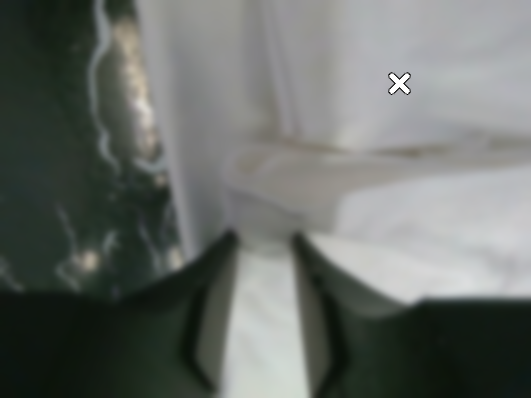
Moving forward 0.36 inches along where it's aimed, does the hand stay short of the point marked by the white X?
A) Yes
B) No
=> A)
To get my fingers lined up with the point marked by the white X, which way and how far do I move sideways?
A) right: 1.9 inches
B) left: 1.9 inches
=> A)
